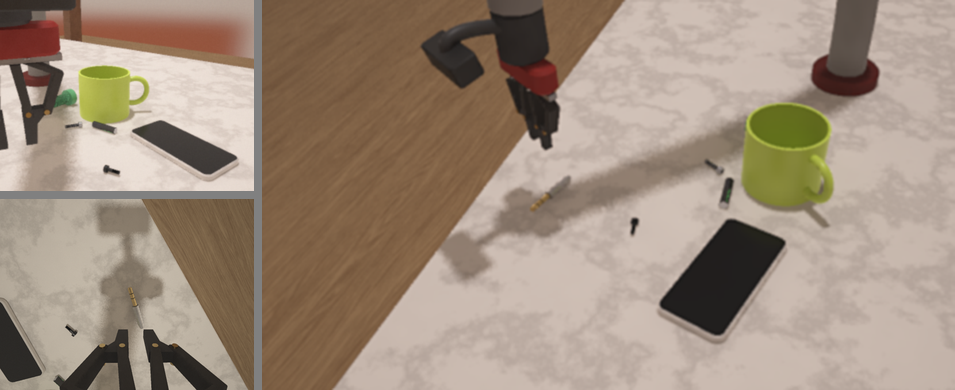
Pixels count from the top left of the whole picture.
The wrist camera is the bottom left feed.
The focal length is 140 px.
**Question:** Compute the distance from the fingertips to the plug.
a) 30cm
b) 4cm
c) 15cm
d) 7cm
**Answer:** d)

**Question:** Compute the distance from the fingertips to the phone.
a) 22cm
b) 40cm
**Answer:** a)

